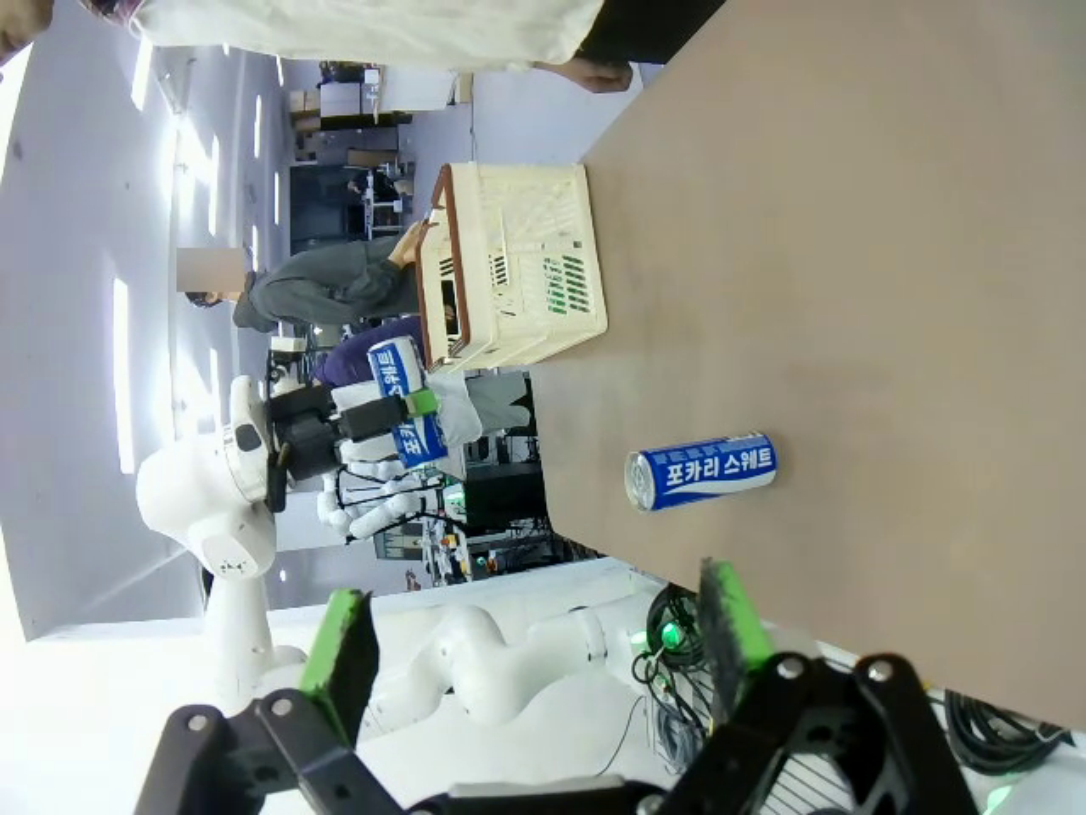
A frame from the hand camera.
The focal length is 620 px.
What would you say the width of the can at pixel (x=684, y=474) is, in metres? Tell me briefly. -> Around 0.049 meters across.
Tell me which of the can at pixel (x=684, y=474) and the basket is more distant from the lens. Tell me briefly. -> the basket
